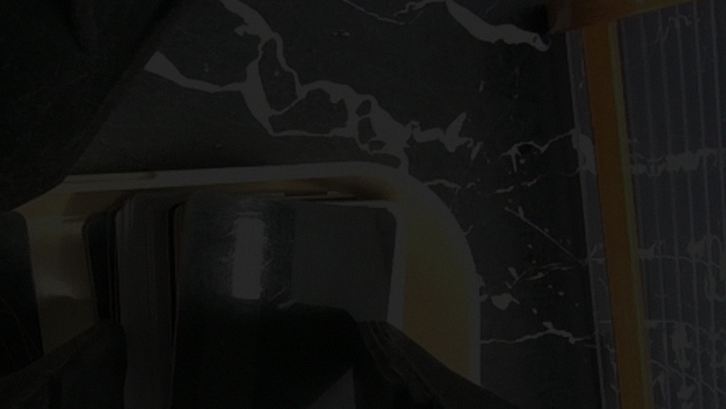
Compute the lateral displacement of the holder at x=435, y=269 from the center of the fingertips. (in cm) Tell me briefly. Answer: Roughly 5.1 cm right.
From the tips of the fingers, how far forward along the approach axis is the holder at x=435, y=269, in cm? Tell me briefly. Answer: Estimated 2.1 cm.
